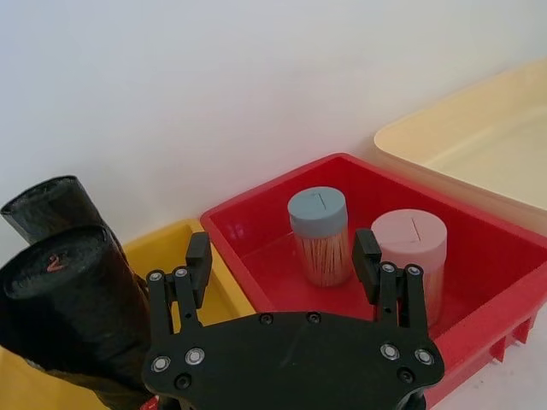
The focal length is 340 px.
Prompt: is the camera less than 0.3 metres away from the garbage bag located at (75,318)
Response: Yes

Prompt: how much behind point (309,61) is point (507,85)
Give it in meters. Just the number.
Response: 0.134

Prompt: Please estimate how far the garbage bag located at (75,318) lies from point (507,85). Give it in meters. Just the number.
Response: 0.593

